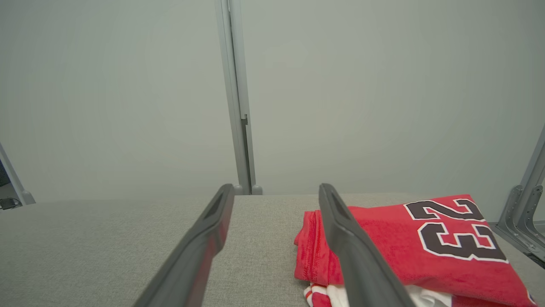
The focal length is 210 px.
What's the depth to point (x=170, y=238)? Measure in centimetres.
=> Around 32.7 cm.
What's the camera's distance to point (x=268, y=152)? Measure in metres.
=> Point (x=268, y=152) sits about 0.746 m away.
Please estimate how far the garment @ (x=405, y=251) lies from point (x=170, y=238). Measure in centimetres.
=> I get 31.6 cm.
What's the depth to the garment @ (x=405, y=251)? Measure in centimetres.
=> The camera is 21.3 cm from the garment @ (x=405, y=251).
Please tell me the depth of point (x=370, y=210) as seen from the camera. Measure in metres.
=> 0.280 m.
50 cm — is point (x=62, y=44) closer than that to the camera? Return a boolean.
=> False
